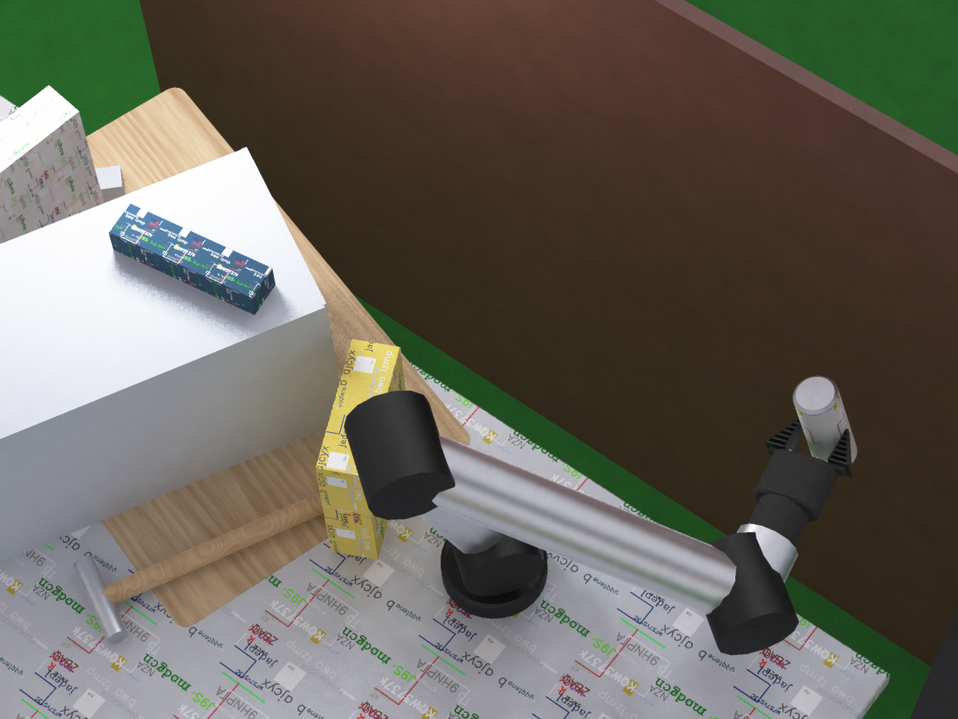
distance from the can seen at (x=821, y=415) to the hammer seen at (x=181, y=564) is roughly 0.8m
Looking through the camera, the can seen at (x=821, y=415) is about 3.1m away.
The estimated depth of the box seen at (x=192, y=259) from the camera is 3.1m.
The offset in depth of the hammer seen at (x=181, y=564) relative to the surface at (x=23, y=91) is -1.3m.
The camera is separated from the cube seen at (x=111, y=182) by 3.5m.
